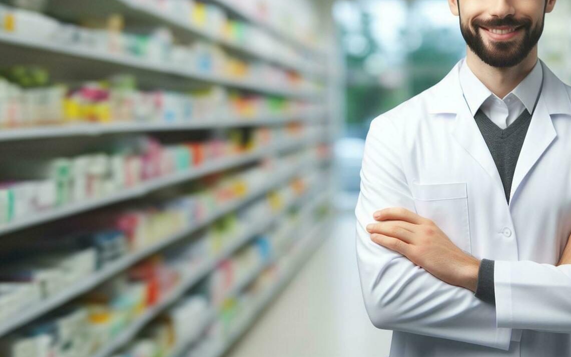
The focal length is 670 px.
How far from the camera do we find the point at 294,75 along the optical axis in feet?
25.9

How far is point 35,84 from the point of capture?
2.44 metres

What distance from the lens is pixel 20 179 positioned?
2.46 m

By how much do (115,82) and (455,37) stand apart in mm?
8061

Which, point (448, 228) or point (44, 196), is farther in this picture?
point (44, 196)

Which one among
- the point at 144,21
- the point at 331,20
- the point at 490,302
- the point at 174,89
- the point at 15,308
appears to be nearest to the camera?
the point at 490,302

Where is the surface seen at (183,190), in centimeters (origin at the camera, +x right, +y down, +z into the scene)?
(-68, 8, 450)

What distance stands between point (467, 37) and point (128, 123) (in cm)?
193

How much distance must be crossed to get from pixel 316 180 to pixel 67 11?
6.07m

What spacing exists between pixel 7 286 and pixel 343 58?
9.05m

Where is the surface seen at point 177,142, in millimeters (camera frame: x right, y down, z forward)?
(-737, -248, 4648)

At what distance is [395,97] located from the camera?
10.6 m

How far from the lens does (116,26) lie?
10.1 ft

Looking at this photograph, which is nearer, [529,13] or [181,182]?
[529,13]

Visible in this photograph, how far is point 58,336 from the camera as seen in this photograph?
2.55 m

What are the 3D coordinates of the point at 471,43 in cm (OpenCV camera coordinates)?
(44, -32, 155)

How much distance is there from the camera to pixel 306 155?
815 cm

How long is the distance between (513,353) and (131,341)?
234 cm

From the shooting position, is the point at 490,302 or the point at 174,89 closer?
the point at 490,302

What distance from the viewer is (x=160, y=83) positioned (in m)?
4.29

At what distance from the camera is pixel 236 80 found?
5.01m

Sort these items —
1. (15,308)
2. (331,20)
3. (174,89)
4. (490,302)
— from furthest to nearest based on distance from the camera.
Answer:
(331,20) > (174,89) > (15,308) > (490,302)

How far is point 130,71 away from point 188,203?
846 mm
